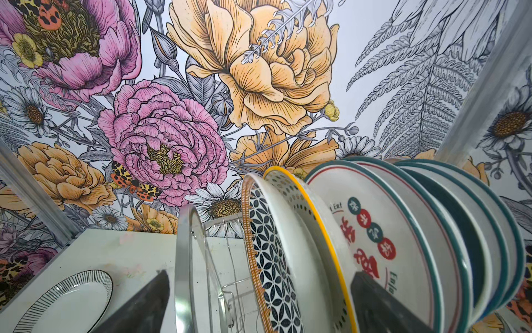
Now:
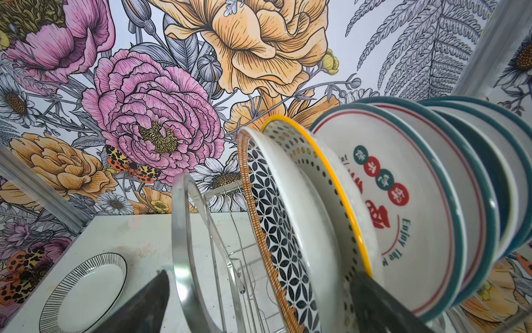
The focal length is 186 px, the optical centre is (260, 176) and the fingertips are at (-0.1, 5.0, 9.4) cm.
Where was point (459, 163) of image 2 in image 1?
[438, 228]
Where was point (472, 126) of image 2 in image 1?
[448, 191]
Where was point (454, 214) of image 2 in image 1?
[433, 276]
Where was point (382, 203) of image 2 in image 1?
[372, 253]
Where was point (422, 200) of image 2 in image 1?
[407, 257]
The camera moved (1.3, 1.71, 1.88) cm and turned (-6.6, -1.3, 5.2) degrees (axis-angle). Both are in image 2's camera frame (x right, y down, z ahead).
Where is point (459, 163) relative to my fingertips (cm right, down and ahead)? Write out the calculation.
Match in image 1: (438, 228)
Lens distortion: small, but non-square pixels can throw off triangulation
Depth: about 12.4 cm
Right of the camera = (x - centre x) * depth / focal length = (459 - 260) * 12.4 / 186 = 13.3 cm
Down from the camera = (y - centre y) * depth / focal length = (163 - 176) * 12.4 / 186 = -0.9 cm
Offset = (right, down, depth) - fingertips = (13.3, -0.9, 12.4) - (-0.1, 5.0, 9.4) = (13.4, -5.9, 3.0) cm
Between the fingers? no
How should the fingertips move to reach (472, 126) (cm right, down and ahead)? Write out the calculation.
Match in image 1: (448, 191)
Lens distortion: small, but non-square pixels can throw off triangulation
Depth: about 14.8 cm
Right of the camera: about 16.8 cm
Down from the camera: about -3.8 cm
Offset = (right, down, depth) - fingertips = (16.8, -3.8, 14.8) - (-0.1, 5.0, 9.4) = (16.9, -8.8, 5.4) cm
Between the fingers? no
